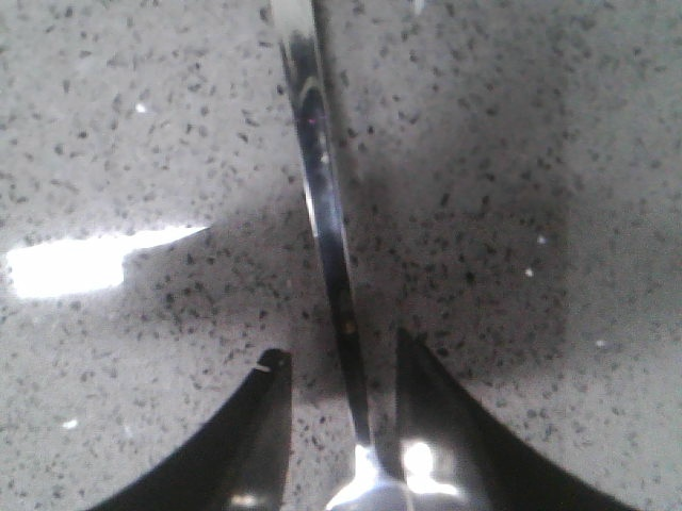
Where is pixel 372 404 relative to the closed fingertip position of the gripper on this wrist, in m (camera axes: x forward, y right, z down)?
(0.019, 0.006, 0.010)

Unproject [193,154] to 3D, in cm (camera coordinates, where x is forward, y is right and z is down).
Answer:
(11.7, -3.2, -2.0)

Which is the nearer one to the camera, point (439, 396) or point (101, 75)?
point (439, 396)

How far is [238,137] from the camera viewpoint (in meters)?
0.116

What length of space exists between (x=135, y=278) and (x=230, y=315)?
24mm

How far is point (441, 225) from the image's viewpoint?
124 mm

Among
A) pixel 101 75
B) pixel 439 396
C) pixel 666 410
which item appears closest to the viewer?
pixel 439 396

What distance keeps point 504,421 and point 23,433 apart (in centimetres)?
12.3

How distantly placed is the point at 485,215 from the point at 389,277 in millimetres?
27

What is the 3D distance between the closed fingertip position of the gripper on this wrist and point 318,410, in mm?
24

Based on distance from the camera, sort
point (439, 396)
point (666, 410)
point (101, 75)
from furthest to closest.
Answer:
point (666, 410), point (101, 75), point (439, 396)

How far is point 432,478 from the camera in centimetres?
8.7

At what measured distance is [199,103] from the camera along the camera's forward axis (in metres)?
0.114

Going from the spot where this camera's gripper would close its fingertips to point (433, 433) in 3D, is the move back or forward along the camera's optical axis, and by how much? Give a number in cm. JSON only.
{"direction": "back", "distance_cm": 3.2}

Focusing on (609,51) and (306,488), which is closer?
(609,51)

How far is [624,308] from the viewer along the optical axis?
0.435 ft

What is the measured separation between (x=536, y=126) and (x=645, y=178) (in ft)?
0.097

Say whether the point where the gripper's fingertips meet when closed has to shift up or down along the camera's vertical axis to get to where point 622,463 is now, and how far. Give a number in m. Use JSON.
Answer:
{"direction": "down", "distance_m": 0.029}

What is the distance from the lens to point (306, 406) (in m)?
0.135

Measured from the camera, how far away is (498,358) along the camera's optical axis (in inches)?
5.29

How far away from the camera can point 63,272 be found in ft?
0.400

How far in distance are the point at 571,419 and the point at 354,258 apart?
7.4 cm

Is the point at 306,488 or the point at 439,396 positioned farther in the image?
the point at 306,488

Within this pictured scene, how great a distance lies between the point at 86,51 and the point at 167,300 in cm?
5.7

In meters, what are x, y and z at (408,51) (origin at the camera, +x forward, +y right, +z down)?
(0.113, 0.015, -0.041)

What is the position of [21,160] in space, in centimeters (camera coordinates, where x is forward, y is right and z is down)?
(11.5, -6.8, -1.8)

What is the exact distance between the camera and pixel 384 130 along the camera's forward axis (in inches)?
4.62
